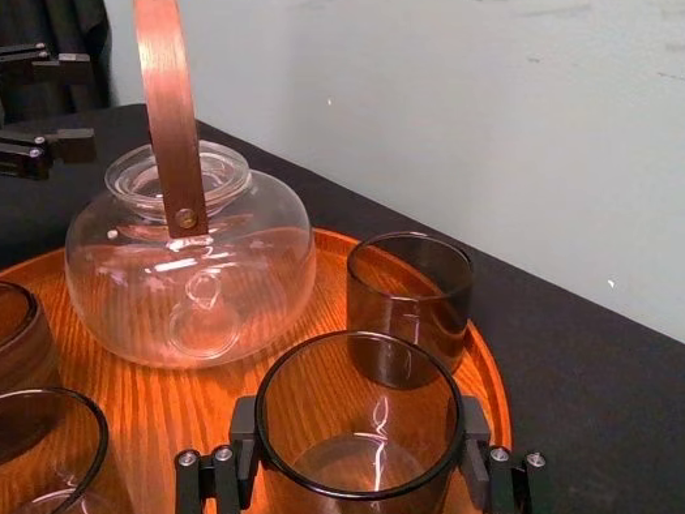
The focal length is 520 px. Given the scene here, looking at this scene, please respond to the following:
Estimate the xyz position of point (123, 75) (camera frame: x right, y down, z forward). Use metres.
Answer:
(-0.390, -0.324, 0.909)

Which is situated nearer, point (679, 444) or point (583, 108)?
point (679, 444)

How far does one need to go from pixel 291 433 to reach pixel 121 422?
11.3 cm

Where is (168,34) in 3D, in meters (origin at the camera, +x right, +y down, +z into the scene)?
(-0.074, -0.095, 0.217)

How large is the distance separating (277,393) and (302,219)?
14.9 cm

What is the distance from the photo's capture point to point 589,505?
0.710ft

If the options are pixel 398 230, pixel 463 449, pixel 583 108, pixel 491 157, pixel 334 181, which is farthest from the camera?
pixel 334 181

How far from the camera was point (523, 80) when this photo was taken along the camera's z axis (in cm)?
34.4

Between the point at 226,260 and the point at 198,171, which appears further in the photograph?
the point at 226,260

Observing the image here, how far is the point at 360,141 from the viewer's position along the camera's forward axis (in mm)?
491

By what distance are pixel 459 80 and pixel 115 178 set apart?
251 millimetres

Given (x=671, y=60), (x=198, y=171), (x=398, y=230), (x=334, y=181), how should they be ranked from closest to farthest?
(x=198, y=171) → (x=671, y=60) → (x=398, y=230) → (x=334, y=181)

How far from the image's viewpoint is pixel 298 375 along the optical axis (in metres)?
0.187

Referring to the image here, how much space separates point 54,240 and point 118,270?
20.9 centimetres

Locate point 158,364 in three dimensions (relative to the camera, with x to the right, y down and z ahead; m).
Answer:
(-0.098, 0.058, 0.273)

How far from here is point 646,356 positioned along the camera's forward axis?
29.7 cm

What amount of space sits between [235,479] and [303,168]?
44.9 centimetres

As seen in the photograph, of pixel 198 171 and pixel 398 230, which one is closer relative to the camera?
pixel 198 171

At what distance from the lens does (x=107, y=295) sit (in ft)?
0.865

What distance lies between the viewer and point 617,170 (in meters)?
0.315

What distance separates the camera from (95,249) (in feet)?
0.878

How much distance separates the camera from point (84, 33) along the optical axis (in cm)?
87.9

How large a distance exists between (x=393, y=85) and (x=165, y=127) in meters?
0.265
